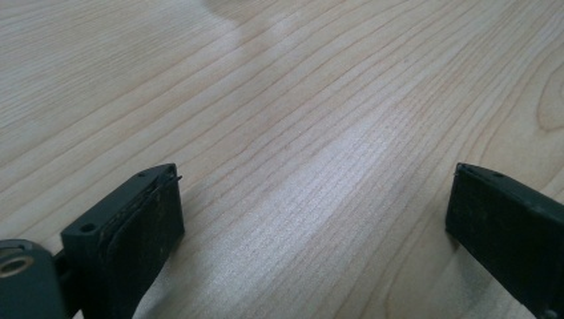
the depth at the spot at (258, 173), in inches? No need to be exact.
4 in

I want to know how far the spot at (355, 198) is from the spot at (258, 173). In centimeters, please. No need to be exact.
4 cm

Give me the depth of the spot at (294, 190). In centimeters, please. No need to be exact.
10 cm

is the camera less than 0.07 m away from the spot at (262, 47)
No

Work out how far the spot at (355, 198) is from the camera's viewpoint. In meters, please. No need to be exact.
0.10 m

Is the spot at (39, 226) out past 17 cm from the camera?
No

